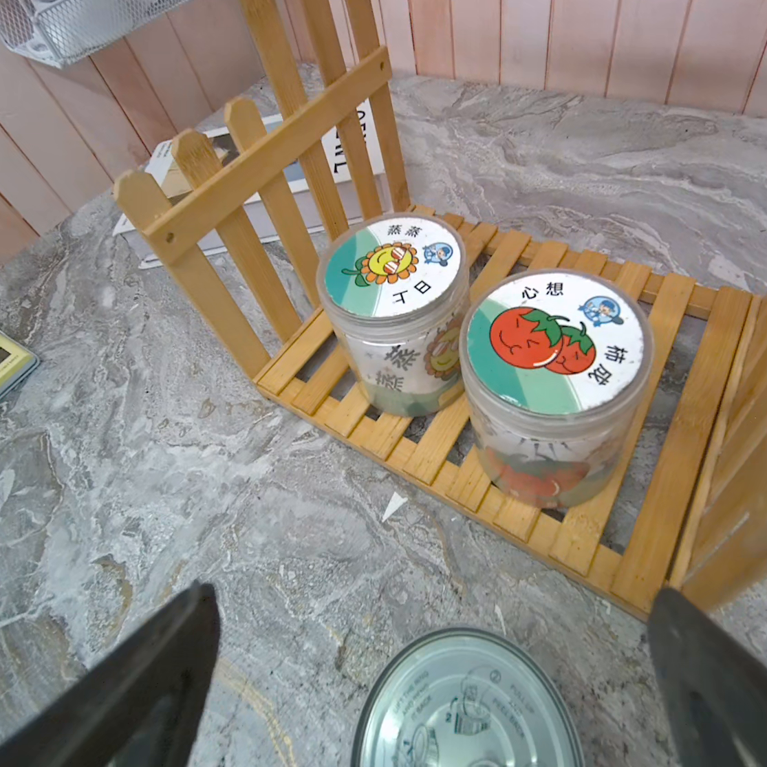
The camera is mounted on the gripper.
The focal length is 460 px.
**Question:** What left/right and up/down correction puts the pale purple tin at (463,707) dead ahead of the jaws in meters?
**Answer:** 0.010 meters to the right, 0.084 meters down

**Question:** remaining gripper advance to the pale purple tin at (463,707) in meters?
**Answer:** 0.027 meters

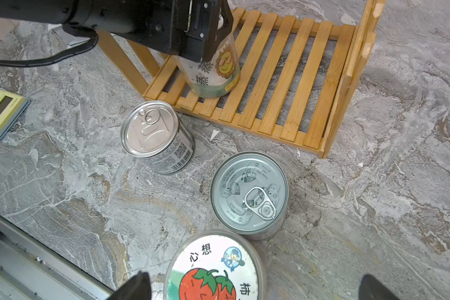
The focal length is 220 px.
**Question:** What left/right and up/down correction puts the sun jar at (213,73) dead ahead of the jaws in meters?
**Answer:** 0.055 meters to the left, 0.051 meters up

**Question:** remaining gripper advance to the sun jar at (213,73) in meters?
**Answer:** 0.243 meters

